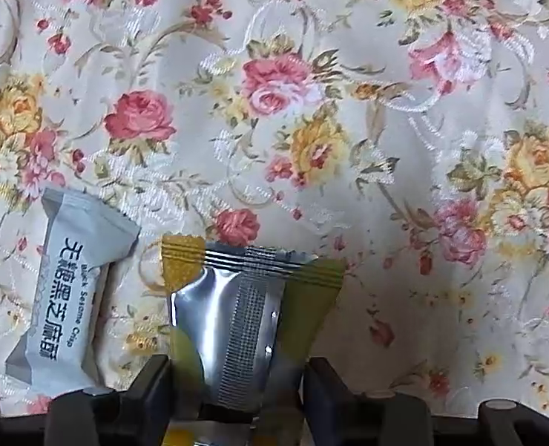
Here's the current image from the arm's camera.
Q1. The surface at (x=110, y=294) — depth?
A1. approx. 20 cm

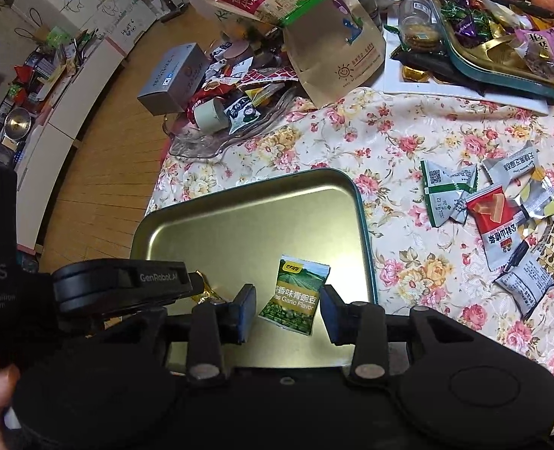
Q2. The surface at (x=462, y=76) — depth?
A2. approx. 25 cm

